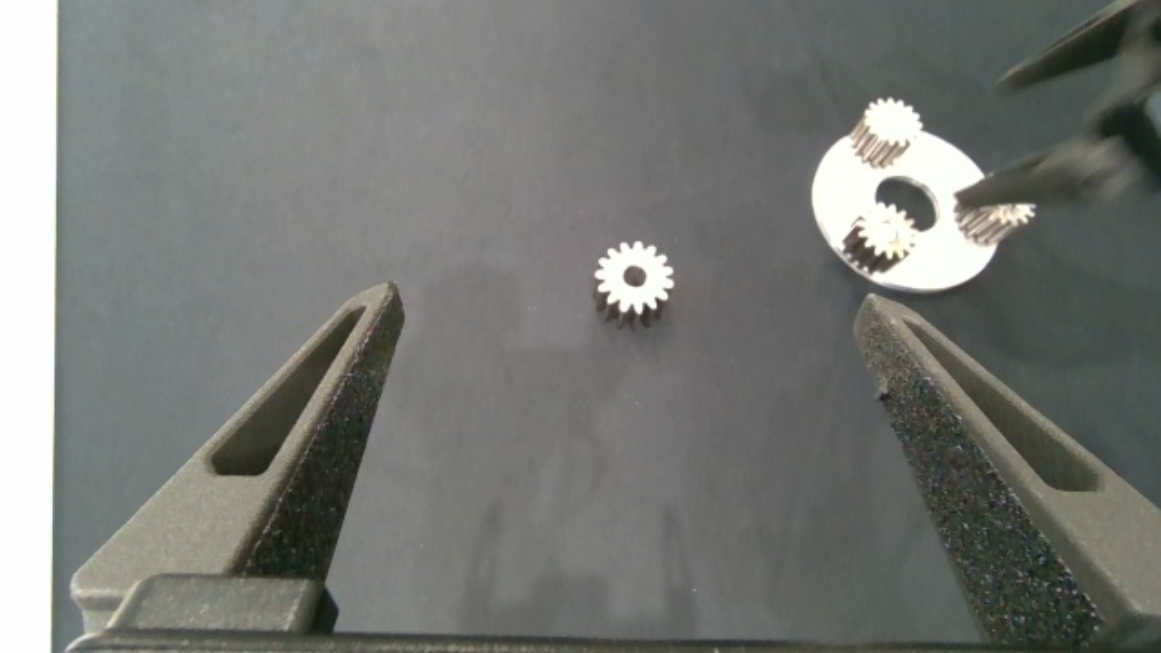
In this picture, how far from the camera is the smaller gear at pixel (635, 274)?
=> 388 millimeters
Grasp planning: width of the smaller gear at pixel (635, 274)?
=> 49 millimeters
